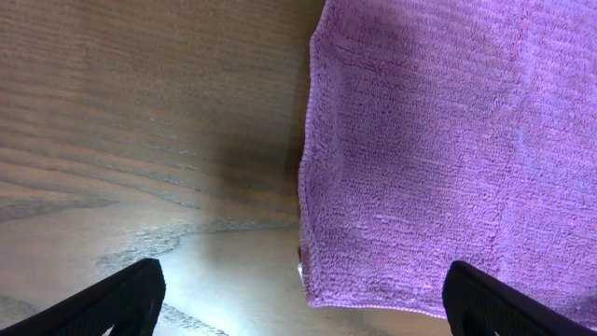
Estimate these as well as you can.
For alignment with the cloth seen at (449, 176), the direction of travel is right.
The remaining forward travel before the fingers are even with the cloth is 94 mm.
